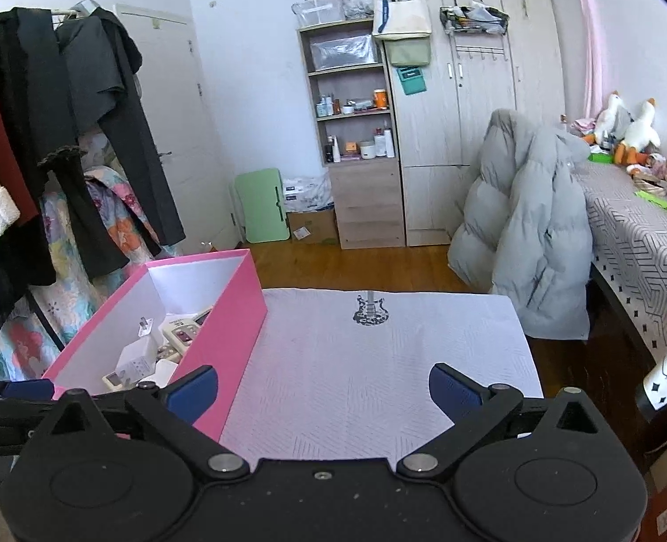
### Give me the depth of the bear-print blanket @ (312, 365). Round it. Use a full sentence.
I can't tell, because I don't see any bear-print blanket.

### How far is the box @ (225, 341) from where the picture was taken? Round it. Tell me briefly.
Its depth is about 0.36 m.

### Camera distance of the cloth @ (371, 363)? Round it. Tell me briefly.
Its depth is about 0.39 m.

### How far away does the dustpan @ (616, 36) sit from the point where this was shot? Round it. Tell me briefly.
I don't see the dustpan anywhere in the frame.

